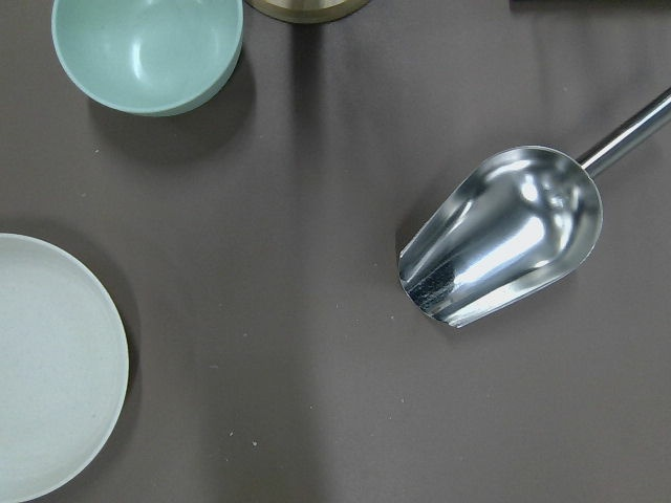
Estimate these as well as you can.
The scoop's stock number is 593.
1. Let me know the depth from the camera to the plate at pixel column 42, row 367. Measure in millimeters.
376
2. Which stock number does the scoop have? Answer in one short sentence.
The scoop's stock number is 593.
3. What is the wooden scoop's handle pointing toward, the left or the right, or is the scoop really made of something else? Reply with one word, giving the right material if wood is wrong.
Metal
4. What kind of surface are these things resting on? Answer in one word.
Tabletop
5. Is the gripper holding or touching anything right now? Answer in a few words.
Nothing that can be seen
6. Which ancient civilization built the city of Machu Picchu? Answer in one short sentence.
Machu Picchu was built by the Inca.
